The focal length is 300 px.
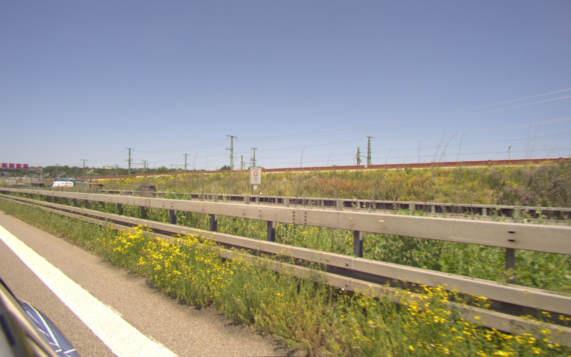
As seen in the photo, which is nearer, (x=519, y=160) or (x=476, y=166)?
(x=519, y=160)

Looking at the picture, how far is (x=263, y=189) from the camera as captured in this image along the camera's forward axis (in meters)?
37.7

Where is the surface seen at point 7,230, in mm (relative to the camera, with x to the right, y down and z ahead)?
(-8779, 1637, 9520)

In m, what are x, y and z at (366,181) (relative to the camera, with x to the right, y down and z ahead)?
(9.35, 0.39, 32.53)

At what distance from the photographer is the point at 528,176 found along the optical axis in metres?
21.3

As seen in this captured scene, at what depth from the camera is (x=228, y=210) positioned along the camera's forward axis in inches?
325

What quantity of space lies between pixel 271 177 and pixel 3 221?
1318 inches

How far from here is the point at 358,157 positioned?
220ft

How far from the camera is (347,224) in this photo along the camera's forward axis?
11967mm

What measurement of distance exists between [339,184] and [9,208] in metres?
25.0

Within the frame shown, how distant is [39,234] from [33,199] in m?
6.73

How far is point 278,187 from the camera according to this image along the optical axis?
118ft

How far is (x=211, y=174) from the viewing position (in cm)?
5730

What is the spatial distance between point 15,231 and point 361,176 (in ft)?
99.6

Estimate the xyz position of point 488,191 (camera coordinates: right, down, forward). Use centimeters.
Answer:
(1530, 99, 2193)

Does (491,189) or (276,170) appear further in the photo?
(276,170)

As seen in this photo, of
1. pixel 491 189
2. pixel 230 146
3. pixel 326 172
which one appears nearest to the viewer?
pixel 491 189

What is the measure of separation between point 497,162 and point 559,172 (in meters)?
7.07

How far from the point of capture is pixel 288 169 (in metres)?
44.5

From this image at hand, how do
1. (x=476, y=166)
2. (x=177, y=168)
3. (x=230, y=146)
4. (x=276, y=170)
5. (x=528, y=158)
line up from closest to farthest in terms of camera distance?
(x=177, y=168) → (x=528, y=158) → (x=476, y=166) → (x=276, y=170) → (x=230, y=146)

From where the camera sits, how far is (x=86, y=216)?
7.64 m

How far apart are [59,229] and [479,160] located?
32.6 meters

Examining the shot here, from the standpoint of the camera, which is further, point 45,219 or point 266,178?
point 266,178
